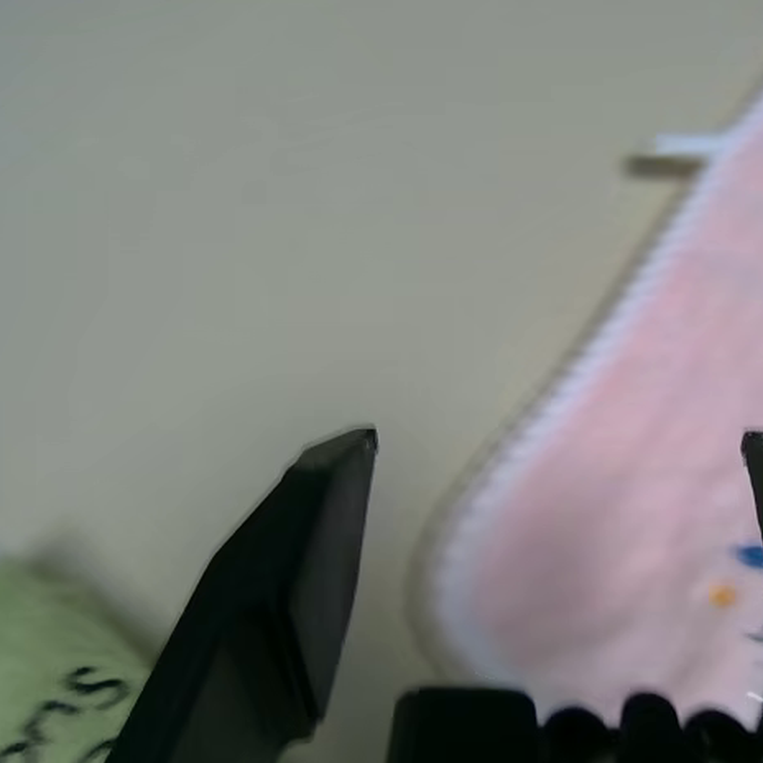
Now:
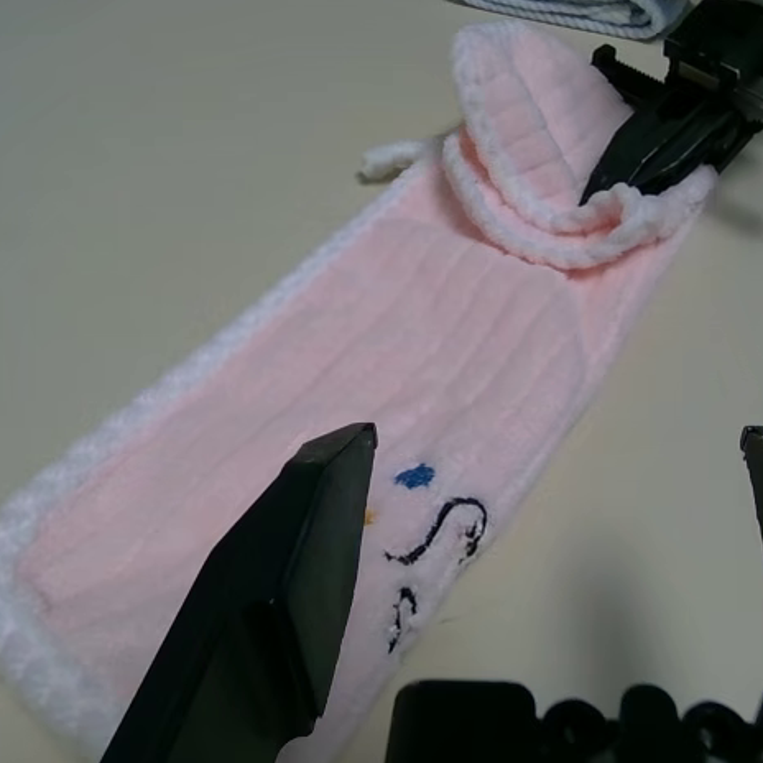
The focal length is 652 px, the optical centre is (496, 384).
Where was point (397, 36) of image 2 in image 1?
out of view
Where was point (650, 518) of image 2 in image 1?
out of view
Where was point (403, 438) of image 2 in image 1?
[731, 505]
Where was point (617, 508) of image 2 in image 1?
out of view
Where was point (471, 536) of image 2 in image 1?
out of view
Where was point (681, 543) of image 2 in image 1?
out of view
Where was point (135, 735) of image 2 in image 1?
on the gripper
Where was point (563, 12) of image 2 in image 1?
out of view
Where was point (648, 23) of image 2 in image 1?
out of view
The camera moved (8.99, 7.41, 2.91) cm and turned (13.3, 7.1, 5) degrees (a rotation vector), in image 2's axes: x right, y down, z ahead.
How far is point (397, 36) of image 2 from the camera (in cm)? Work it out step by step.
Match in image 1: out of view, so can't triangulate
Depth by eye ≈ 40.8 cm
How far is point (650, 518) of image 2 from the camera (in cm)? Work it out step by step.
Match in image 1: out of view, so can't triangulate
Depth by eye ≈ 19.2 cm
